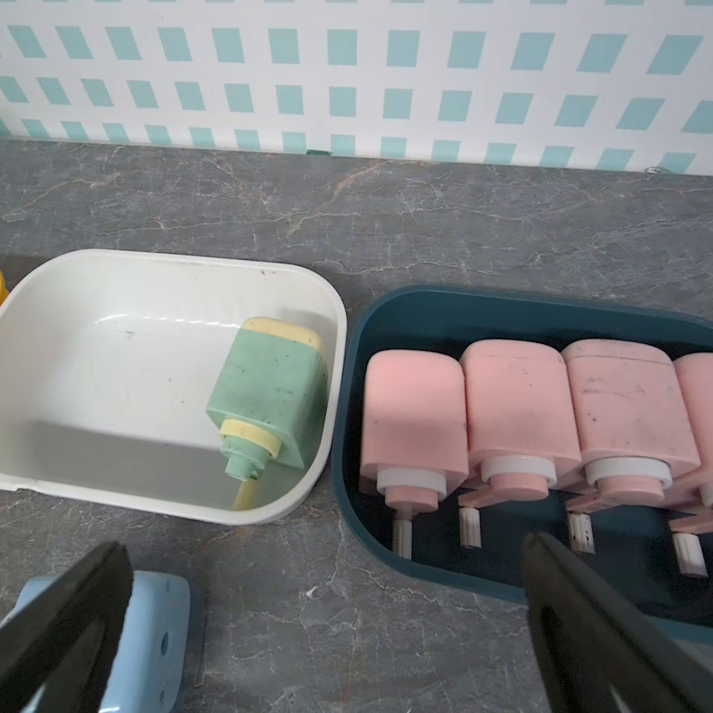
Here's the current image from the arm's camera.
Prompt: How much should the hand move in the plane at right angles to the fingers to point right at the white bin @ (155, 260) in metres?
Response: 0.128 m left, 0.007 m up

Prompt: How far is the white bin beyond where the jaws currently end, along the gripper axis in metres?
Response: 0.233 m

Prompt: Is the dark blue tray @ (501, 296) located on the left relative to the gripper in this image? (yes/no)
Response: no

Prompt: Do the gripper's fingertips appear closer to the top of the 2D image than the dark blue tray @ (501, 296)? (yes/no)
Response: no

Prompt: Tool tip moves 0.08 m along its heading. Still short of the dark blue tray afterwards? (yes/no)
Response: yes

